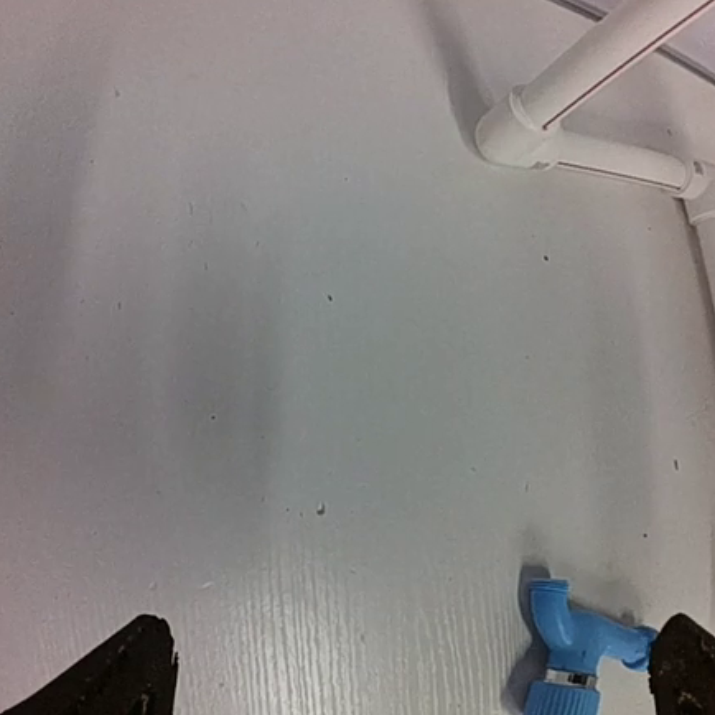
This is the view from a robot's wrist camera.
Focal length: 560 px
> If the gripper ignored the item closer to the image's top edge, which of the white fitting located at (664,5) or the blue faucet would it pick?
The blue faucet.
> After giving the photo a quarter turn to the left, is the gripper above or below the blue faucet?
Below.
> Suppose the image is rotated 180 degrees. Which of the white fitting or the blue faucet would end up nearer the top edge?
The blue faucet.
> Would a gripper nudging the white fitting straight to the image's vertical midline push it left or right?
Left.
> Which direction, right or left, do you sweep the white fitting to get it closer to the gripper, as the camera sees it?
Left.
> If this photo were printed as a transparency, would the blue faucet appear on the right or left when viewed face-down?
Left.
